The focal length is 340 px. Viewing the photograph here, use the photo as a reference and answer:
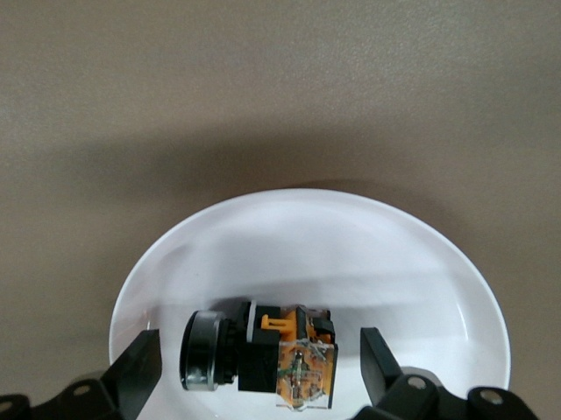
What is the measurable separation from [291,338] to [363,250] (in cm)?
5.0

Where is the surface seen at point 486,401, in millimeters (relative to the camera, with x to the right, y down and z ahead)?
(56, 53, 93)

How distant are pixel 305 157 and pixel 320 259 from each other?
0.05 meters

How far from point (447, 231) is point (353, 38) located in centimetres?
9.3

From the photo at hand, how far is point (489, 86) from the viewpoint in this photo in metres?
0.13

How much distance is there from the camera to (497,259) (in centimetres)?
15.5

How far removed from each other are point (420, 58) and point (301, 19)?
0.162 feet

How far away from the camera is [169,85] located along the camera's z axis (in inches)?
5.63

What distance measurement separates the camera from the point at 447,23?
0.13 metres

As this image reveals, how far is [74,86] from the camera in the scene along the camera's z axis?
0.478ft

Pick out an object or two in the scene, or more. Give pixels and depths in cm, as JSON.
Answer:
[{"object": "pale pink plate", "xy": [307, 219], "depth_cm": 14.8}, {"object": "orange switch", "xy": [262, 354], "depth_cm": 14.2}]

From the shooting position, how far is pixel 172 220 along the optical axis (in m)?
0.16

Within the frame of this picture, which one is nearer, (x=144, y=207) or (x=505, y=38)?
(x=505, y=38)

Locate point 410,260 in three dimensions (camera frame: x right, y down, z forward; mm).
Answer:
(57, 22, 150)

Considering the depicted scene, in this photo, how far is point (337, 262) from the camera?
0.15 metres

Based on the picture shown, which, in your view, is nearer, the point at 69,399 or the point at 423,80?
the point at 69,399

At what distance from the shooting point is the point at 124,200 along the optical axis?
0.523ft
